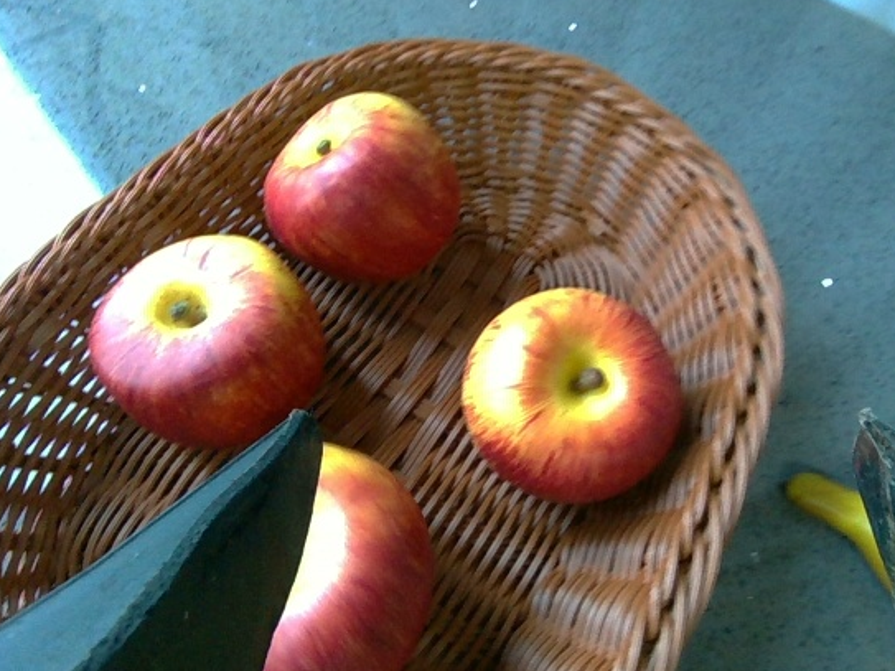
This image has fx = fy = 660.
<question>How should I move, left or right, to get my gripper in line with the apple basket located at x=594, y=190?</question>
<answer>Hmm, right.</answer>
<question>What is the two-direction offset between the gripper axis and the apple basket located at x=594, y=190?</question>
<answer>Move 27 millimetres right and 45 millimetres down.</answer>
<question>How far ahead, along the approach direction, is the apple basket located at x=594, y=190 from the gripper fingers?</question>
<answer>Roughly 221 millimetres.</answer>
